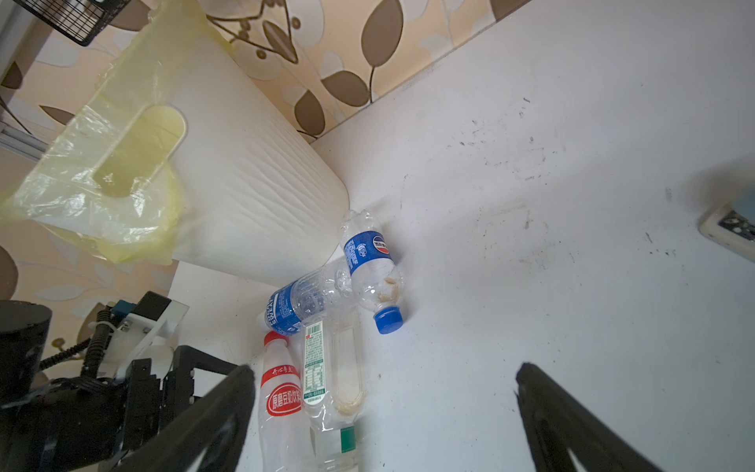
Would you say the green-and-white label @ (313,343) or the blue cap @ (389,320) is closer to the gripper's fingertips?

The blue cap.

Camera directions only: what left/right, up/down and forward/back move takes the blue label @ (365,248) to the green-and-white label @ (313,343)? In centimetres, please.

Left: 6.0 cm, then down: 10.1 cm, then back: 2.2 cm.

